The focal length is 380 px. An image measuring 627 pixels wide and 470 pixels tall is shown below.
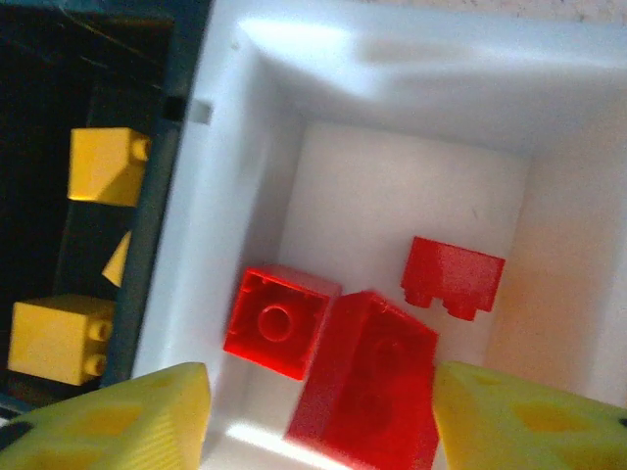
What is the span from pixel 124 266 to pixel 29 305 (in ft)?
0.324

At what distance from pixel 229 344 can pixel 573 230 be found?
11.6 centimetres

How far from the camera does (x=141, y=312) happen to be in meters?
0.109

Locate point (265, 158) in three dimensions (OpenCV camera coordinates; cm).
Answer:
(-1.8, -3.0, 14.1)

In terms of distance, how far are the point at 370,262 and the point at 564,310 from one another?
0.083 m

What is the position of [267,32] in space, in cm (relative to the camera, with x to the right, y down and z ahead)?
(-1.3, -5.7, 10.6)

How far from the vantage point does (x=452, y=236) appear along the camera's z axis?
16.5cm

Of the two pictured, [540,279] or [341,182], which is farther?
[341,182]

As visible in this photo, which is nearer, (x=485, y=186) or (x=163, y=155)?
(x=163, y=155)

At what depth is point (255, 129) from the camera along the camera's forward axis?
0.128 meters

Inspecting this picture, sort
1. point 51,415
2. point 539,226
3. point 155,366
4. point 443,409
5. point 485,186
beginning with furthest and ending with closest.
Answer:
point 485,186, point 539,226, point 155,366, point 443,409, point 51,415

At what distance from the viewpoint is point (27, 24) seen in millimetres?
135

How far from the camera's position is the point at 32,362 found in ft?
0.562

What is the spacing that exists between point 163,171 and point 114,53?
7.1 cm

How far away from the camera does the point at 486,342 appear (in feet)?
0.527

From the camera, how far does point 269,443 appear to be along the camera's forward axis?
6.95 inches

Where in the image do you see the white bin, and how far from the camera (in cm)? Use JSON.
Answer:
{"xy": [245, 117], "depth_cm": 11.9}

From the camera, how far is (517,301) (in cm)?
13.6

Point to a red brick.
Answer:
[367, 387]
